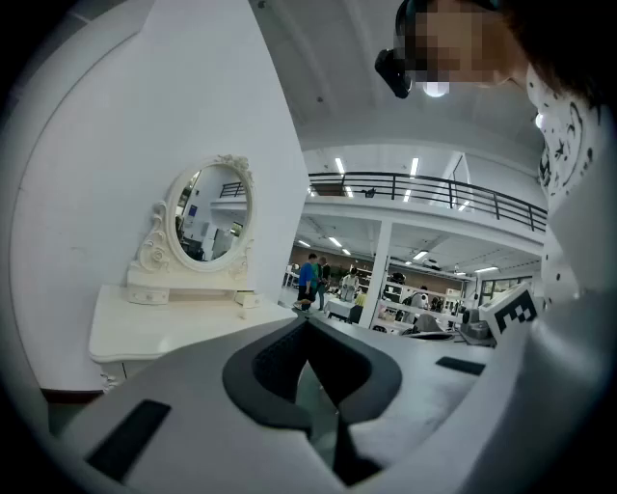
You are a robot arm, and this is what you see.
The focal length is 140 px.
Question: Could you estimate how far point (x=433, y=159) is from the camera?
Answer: 3.32m

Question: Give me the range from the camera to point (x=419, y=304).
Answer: 3.11m

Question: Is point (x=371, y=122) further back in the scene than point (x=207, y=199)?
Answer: yes

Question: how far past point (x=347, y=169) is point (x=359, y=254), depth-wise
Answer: 1.37m

